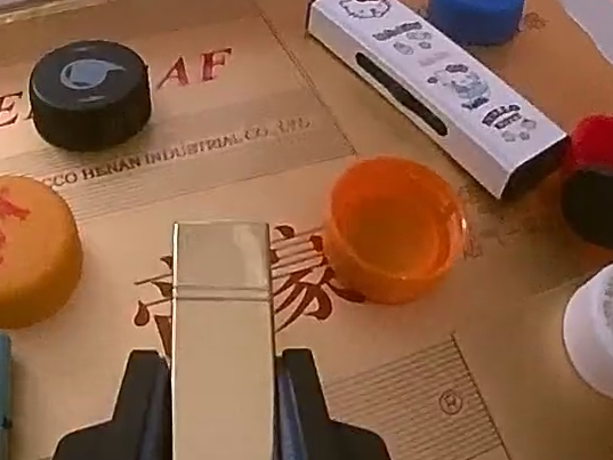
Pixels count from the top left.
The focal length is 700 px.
<question>If the photo is flipped horizontally, on which side of the orange cap at (7, 250) would the blue cap at (480, 0) appear: right or left?
[1] left [2] right</question>
<answer>[1] left</answer>
<question>Suppose the orange cap at (7, 250) gets carried past the gold lighter at (223, 384) to its far side. Would it go left or right across the image?
[1] left [2] right</question>
<answer>[2] right</answer>
<question>Where should a text box go to avoid covering the white Hello Kitty case at (436, 89), right or left?
[1] right [2] left</question>
<answer>[2] left</answer>
<question>If the photo were flipped upside down, which of the blue cap at (480, 0) or the black cap at (90, 93) would end up nearer the top edge?
[1] the blue cap [2] the black cap</question>
<answer>[2] the black cap</answer>
<question>Compared with the orange cap at (7, 250), does the blue cap at (480, 0) need the focus ring turned more toward minimum focus?
[1] no [2] yes</question>
<answer>[1] no</answer>
<question>If the gold lighter at (223, 384)'s image x-coordinate (increasing rightward) were mistakenly reported using the black cap at (90, 93)'s, would the value be too small or too large?
[1] too large [2] too small</question>
<answer>[2] too small</answer>
